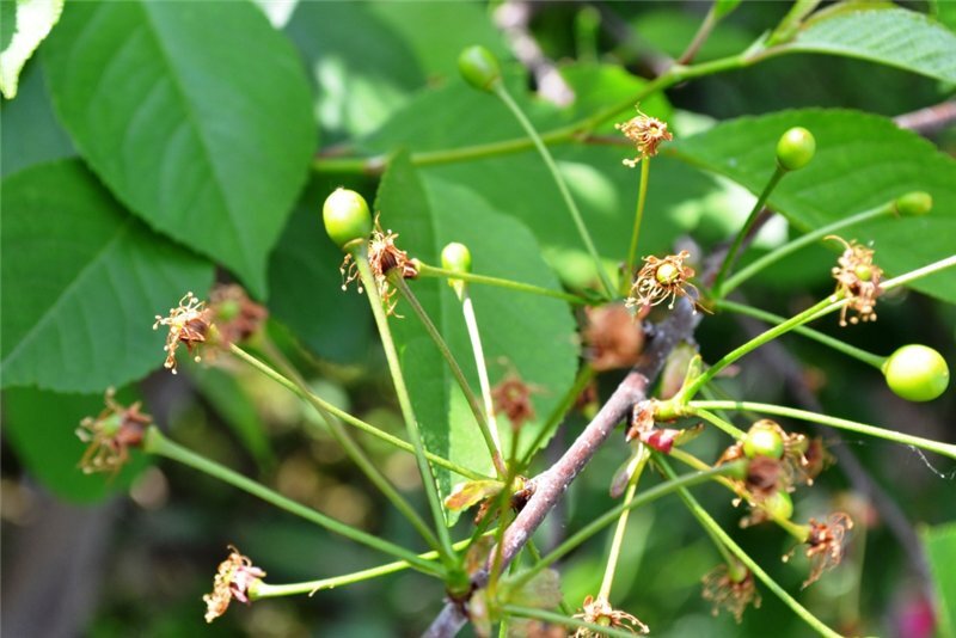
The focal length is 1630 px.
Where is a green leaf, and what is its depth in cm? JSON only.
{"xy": [495, 308], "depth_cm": 20.4}
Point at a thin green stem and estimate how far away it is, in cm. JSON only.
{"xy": [404, 403], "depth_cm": 15.6}
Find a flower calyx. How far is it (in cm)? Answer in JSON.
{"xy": [857, 281], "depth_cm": 16.9}
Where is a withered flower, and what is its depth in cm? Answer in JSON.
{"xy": [381, 265], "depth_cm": 17.0}
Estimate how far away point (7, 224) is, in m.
0.221
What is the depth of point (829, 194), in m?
0.212
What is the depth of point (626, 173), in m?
0.255
